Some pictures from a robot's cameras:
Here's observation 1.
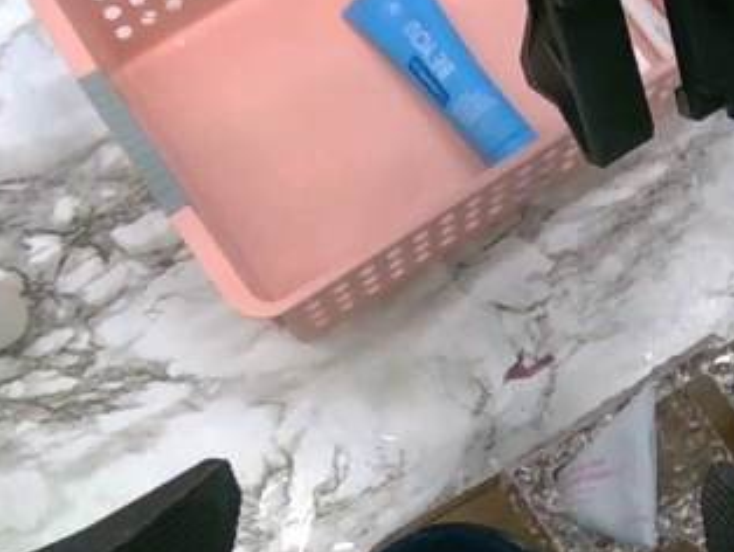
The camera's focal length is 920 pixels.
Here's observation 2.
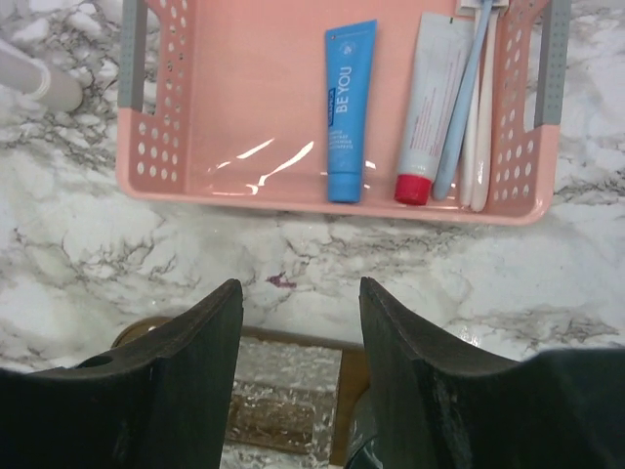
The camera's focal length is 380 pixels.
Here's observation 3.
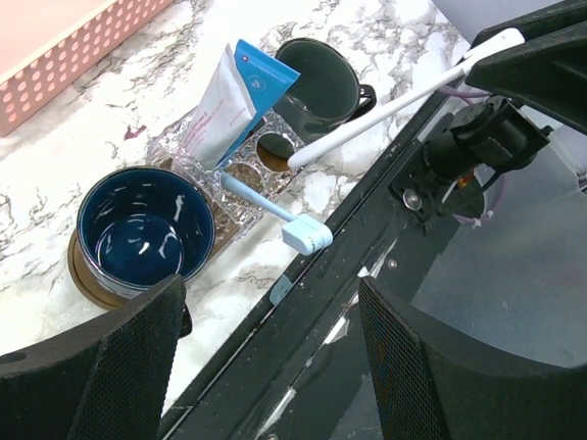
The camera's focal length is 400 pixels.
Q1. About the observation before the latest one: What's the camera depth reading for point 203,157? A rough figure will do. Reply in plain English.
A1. About 0.35 m.

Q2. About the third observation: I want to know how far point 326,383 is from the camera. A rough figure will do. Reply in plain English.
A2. Maybe 0.40 m.

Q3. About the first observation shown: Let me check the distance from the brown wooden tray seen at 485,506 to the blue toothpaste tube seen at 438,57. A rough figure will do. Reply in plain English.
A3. Around 0.23 m.

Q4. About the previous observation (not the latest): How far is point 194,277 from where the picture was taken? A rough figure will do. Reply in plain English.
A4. About 0.36 m from the camera.

